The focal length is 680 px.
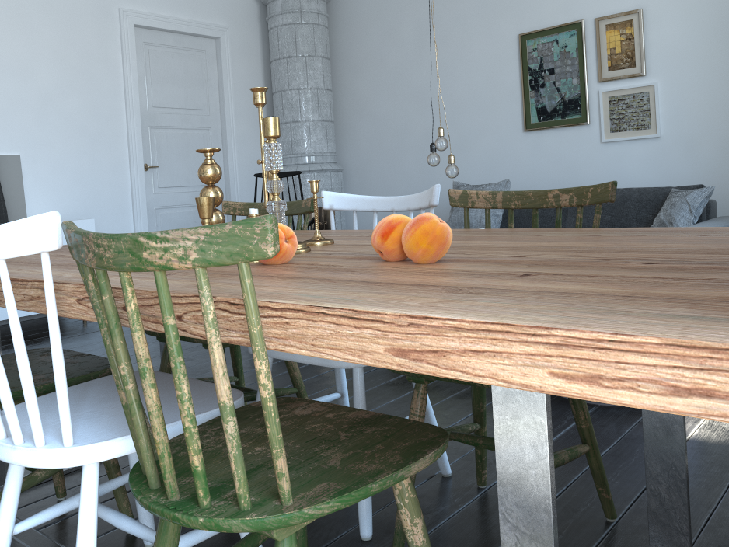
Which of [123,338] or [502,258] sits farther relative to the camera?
[502,258]

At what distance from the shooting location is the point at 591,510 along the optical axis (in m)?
1.80

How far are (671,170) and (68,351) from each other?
4435mm

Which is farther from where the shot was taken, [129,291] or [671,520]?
[671,520]

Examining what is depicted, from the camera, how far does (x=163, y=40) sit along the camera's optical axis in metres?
5.97

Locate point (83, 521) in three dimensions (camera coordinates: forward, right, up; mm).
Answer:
(1225, -482, -422)

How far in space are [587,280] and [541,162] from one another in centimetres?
496

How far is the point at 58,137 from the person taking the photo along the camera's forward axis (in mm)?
5257

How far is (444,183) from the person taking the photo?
624 cm

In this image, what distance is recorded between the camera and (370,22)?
21.4 ft

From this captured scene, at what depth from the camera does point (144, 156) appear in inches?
232

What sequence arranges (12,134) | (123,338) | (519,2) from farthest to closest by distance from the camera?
(519,2) → (12,134) → (123,338)

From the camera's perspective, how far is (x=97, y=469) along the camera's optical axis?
125cm

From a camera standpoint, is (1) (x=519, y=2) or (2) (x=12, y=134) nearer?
(2) (x=12, y=134)

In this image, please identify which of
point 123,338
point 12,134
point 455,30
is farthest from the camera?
point 455,30

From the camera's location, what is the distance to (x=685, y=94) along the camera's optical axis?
4.83 m

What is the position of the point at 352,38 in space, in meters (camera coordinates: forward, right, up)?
(6.69, -0.12, 2.36)

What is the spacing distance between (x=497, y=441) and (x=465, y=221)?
977mm

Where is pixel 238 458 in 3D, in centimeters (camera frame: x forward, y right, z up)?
(90, -16, -23)

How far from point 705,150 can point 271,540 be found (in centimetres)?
432

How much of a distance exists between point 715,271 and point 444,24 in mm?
5570

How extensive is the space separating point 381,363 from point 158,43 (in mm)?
5919

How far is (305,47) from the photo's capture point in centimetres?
644
